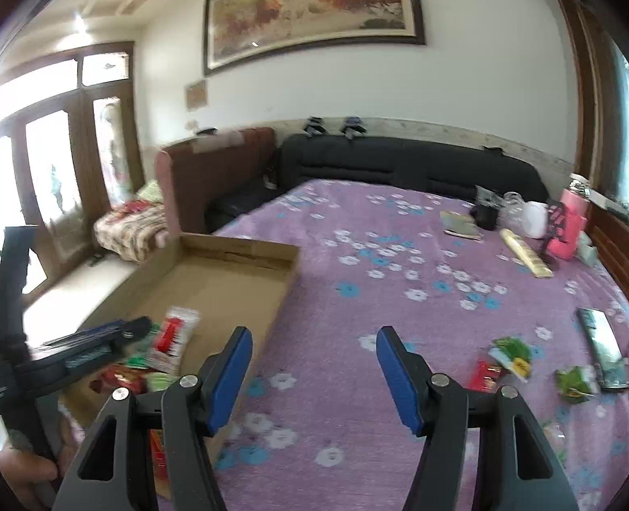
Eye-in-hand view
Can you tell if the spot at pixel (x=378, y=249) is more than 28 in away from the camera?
No.
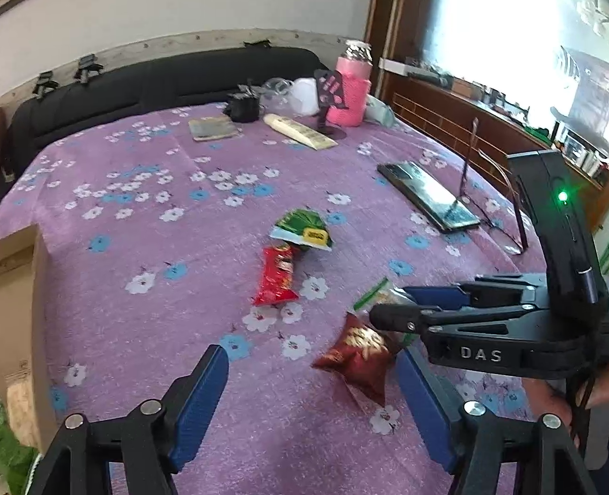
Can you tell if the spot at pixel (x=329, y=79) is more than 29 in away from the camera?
No.
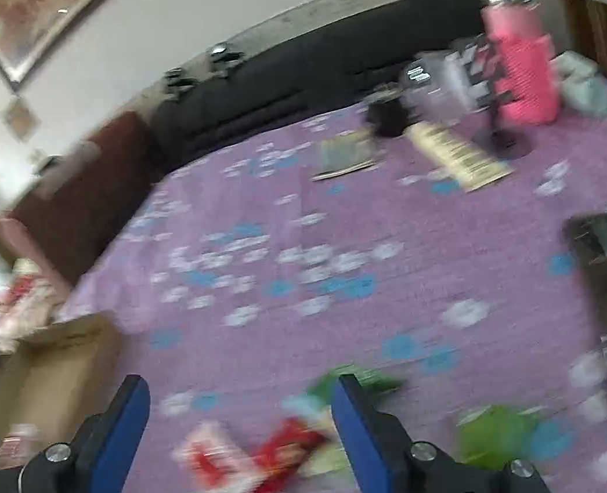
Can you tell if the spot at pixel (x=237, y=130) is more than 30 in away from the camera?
Yes.
